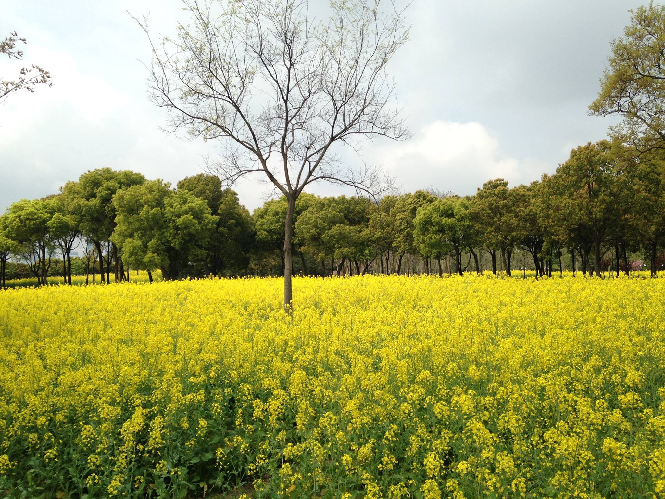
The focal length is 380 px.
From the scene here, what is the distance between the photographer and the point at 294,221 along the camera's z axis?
48.2 meters

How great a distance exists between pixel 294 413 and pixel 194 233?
34137 millimetres

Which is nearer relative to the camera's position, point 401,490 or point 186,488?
point 401,490

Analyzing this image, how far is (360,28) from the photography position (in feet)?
45.8

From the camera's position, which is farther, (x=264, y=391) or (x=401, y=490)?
(x=264, y=391)

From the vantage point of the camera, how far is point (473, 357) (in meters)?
7.41

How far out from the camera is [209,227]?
39.6 m

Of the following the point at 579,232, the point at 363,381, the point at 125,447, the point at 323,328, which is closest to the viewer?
the point at 125,447

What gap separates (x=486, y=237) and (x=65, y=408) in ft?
117

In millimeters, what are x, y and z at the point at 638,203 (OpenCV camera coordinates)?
(21312, -3180, 26281)

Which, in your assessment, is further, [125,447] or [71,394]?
[71,394]

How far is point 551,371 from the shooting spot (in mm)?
6574

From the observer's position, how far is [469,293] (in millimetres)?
16953

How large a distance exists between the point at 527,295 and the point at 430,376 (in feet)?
36.4

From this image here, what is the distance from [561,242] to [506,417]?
37.3m

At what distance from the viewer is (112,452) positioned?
17.9ft

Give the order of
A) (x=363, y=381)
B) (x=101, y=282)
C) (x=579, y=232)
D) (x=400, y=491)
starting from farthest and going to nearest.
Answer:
(x=101, y=282) > (x=579, y=232) > (x=363, y=381) > (x=400, y=491)

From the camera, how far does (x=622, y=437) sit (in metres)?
4.57

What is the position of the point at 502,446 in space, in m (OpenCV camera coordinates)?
(2.13, 2.47, 4.73)

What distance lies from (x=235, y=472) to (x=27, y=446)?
3208 millimetres

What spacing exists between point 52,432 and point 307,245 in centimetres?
3977

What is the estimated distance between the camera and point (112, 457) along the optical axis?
15.8ft

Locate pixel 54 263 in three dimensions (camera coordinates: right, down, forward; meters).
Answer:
(-47.44, 2.47, 64.31)
